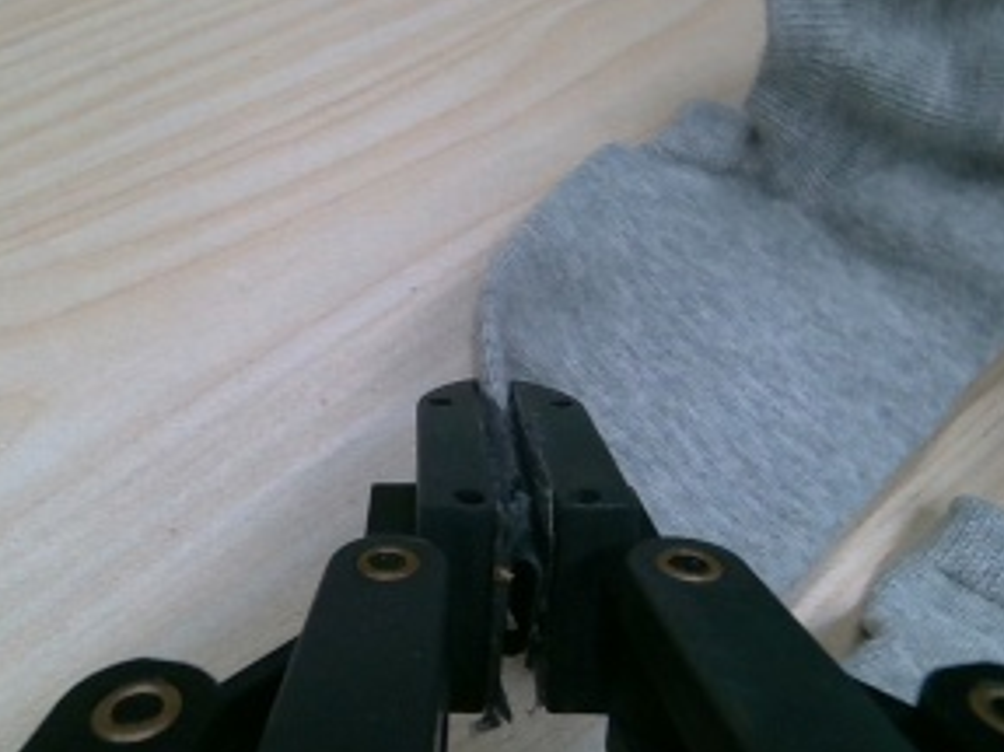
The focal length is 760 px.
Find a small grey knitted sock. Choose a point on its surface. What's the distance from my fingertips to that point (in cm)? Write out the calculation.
Where the fingertips would meet: pixel (495, 460), depth ≈ 11.4 cm
Small grey knitted sock: pixel (767, 281), depth ≈ 13.8 cm
Ahead = object depth − fingertip depth = 13.8 − 11.4 = 2.4 cm
Right of the fingertips ≈ 5.2 cm
Down from the fingertips ≈ -3.1 cm
Distance = √(ahead² + right² + down²) = √(2.4² + 5.2² + (-3.1)²) = 6.5 cm
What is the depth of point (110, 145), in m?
0.151
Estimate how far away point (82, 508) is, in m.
0.118
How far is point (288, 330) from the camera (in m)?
0.136
